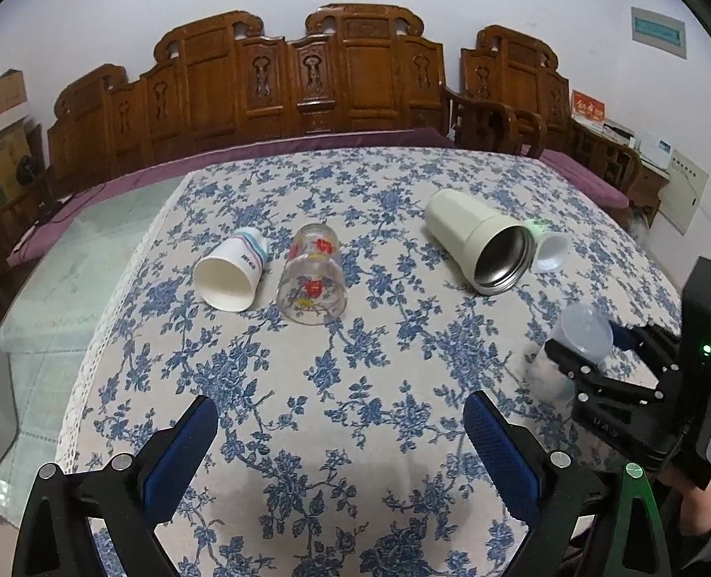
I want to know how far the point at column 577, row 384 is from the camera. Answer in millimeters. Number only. 165
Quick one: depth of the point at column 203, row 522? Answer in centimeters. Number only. 15.7
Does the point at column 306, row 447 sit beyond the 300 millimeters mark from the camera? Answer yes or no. No
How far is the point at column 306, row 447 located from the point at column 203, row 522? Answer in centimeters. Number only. 10.6
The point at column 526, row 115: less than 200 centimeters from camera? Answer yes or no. Yes
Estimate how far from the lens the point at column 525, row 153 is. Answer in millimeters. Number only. 914
